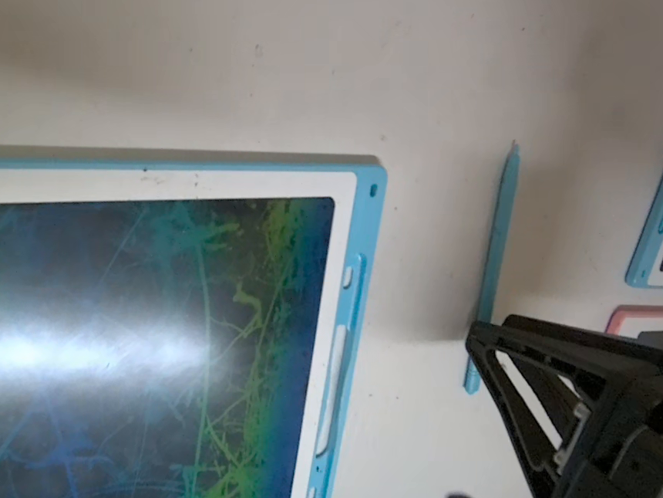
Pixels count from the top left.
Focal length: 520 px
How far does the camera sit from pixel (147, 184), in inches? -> 5.9 inches
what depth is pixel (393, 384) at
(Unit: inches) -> 10.2 inches
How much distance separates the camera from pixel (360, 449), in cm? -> 25.8 centimetres
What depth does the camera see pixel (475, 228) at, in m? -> 0.259 metres
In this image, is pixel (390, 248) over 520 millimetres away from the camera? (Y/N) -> N
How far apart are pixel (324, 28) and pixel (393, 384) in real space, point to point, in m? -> 0.155 metres
